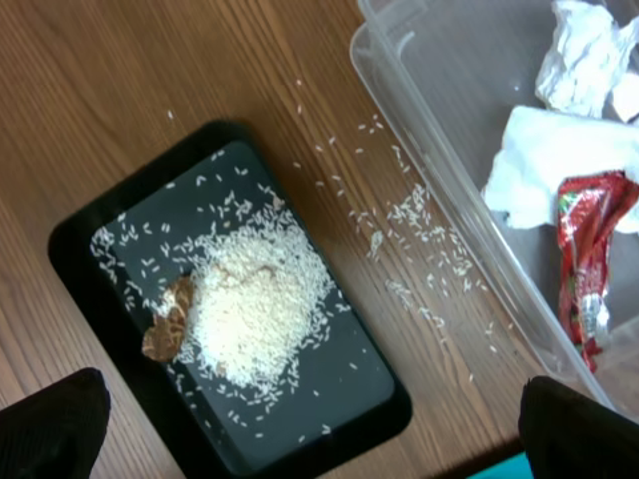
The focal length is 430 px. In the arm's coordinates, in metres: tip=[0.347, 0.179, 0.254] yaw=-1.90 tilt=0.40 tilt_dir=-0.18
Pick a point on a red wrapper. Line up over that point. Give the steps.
Red wrapper: at (598, 198)
Where the gripper would land: (335, 263)
Error right in the image ~ 0.182 m
Error up in the image ~ 0.052 m
Image right, in the arm's axes = (cos(yaw), sin(yaw)) = (cos(-1.90), sin(-1.90)) = (-0.323, -0.946)
Image up, in the arm's axes = (-sin(yaw), cos(yaw)) = (0.946, -0.323)
Move = error right * image right + error up * image up = 0.182 * (-0.323, -0.946) + 0.052 * (0.946, -0.323) = (-0.010, -0.189) m
Goal = tip + move = (0.347, 0.179) + (-0.010, -0.189) = (0.337, -0.010) m
Distance to move = sqrt((-0.010)**2 + (-0.189)**2) = 0.189 m
Already lined up (within 0.02 m)? 0.189 >= 0.02, so no
